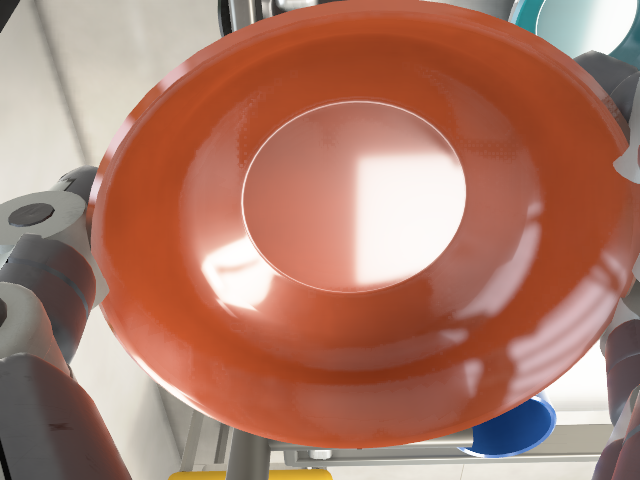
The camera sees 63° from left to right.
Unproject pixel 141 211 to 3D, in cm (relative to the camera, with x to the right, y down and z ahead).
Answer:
(-5.1, -0.8, 14.9)

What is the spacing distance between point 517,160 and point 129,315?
0.415 feet

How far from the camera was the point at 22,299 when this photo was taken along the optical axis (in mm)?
101

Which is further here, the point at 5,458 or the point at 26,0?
the point at 26,0

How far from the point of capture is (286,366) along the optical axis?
0.197 m

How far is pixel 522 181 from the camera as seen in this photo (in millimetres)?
165

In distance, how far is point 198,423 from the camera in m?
1.521

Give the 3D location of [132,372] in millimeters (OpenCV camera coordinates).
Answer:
(-577, 408, 1606)

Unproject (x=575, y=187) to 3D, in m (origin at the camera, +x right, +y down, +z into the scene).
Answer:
(0.073, -0.015, 0.149)

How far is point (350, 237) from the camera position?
0.614ft

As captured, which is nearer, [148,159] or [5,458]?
[5,458]

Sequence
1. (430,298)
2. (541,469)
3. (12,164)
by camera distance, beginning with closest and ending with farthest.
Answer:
(430,298)
(12,164)
(541,469)

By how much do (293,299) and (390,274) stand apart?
38 millimetres

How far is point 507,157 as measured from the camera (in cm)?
16.2

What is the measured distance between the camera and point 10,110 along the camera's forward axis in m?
1.017

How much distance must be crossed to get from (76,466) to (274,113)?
0.110 m

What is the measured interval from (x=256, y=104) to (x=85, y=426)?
99 mm

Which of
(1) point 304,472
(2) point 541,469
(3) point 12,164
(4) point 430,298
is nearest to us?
(4) point 430,298

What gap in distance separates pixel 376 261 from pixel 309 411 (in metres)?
0.060

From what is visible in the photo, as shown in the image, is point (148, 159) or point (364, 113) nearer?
point (148, 159)

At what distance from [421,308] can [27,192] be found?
3.557 feet

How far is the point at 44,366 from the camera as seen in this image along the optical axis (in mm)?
91

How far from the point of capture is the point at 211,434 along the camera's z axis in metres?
1.996
